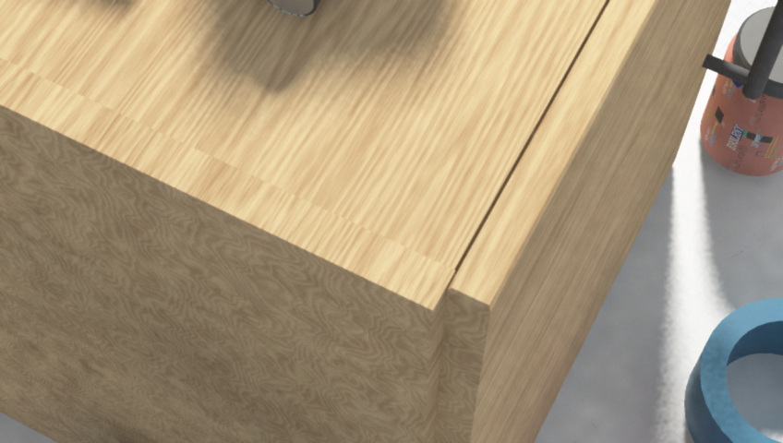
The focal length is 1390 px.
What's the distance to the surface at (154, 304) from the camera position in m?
0.518 meters
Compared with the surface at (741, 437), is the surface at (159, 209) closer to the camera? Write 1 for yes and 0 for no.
1
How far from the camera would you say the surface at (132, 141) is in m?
0.425 meters
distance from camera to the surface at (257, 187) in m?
0.417 meters
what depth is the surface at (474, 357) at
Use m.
0.434 meters
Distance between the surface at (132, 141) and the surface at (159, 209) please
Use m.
0.025 meters
